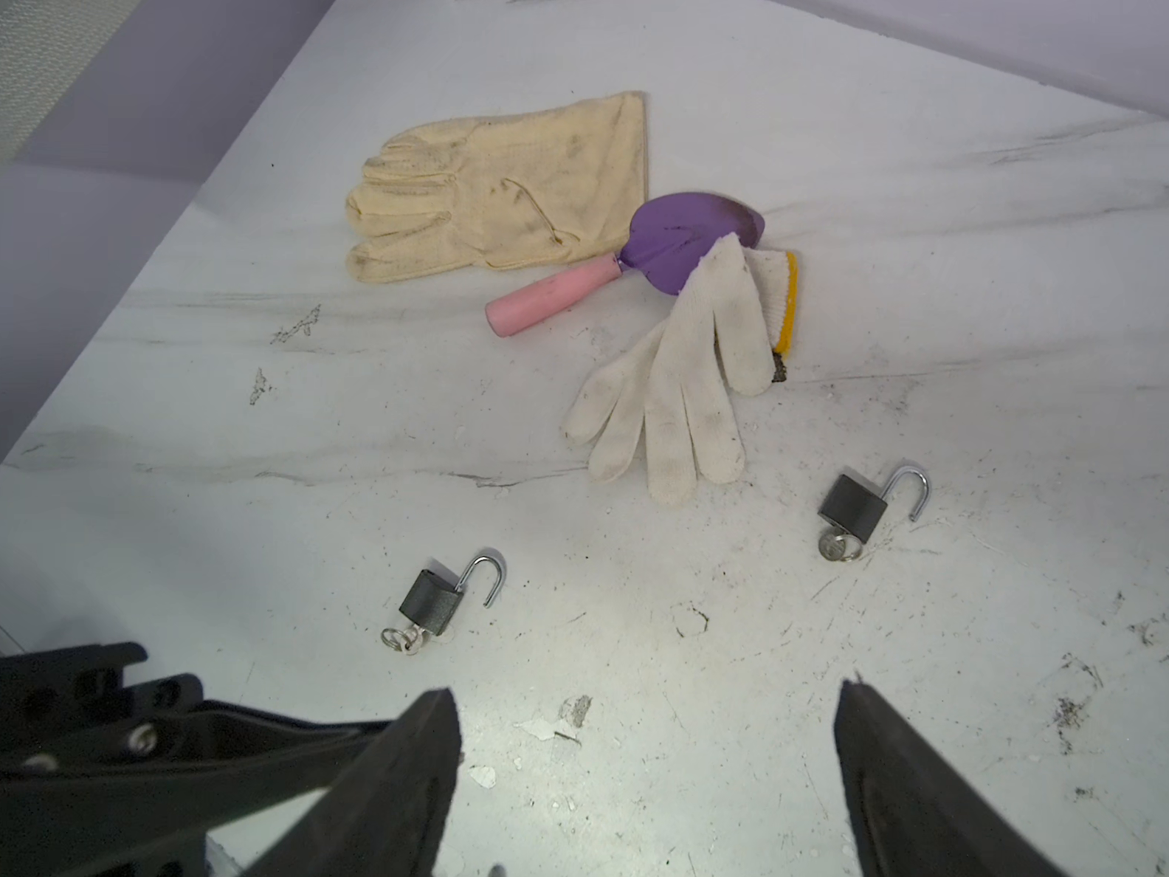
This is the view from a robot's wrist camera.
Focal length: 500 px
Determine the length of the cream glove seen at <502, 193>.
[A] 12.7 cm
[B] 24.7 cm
[B]

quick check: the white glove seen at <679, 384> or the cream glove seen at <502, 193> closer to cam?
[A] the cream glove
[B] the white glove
[B]

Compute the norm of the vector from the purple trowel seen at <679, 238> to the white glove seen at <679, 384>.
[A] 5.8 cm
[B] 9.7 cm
[B]

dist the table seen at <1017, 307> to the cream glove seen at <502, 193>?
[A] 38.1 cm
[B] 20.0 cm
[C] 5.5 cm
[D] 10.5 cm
[A]

